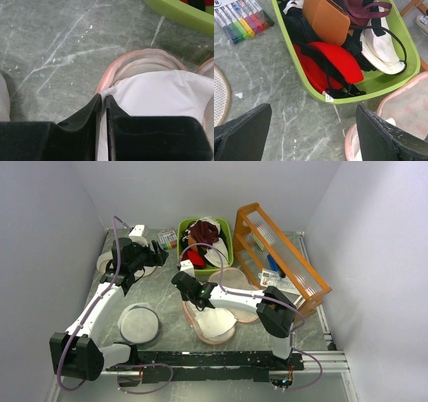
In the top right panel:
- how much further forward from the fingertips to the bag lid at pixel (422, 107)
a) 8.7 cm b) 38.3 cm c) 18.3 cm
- c
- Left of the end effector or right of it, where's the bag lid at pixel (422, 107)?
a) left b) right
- b
